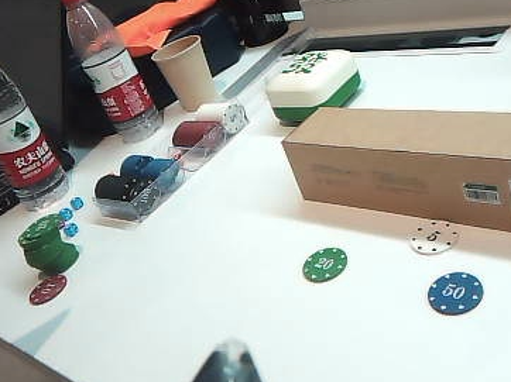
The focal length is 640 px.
Question: If a reach ended at the green chip @ [325, 264] instead of the white chip @ [434, 236], which way must the arm go to fix it, left or right?
Answer: Right

Question: To start with the rightmost of the two items in the image, which should the arm pick up, the green chip @ [325, 264] or the white chip @ [434, 236]?
Answer: The white chip

Question: With the picture turned half a revolution, where would the blue chip @ [456, 292] lie relative to the gripper, right or left?
Answer: Left

